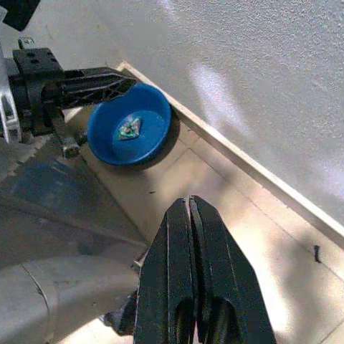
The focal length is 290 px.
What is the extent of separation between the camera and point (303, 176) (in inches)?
22.35

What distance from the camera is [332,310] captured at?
681mm

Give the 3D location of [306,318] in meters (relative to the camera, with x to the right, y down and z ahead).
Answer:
(0.314, 0.343, 0.692)

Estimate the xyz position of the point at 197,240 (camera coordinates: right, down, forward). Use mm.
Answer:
(7, 19, 81)

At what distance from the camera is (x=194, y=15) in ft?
1.349

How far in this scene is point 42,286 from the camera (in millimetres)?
309

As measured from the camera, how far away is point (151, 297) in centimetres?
6.8

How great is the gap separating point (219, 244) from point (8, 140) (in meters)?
0.213

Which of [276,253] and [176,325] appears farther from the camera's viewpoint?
[276,253]

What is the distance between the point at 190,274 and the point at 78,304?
33.5cm

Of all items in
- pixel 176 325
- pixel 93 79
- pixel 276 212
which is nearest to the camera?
pixel 176 325

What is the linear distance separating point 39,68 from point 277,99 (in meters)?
0.323

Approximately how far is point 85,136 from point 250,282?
3.631 ft

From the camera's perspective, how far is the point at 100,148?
983 mm

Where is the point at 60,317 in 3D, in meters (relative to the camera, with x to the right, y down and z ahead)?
(-0.127, 0.165, 0.321)

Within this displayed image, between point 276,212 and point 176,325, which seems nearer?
point 176,325

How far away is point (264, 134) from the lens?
0.557 metres

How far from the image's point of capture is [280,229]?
778 mm

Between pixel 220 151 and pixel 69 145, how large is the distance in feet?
2.300

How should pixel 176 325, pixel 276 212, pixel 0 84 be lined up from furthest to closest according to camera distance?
pixel 276 212 > pixel 0 84 > pixel 176 325

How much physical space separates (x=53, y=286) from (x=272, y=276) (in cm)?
59.3

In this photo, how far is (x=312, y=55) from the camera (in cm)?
29.6

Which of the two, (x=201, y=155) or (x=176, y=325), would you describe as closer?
(x=176, y=325)
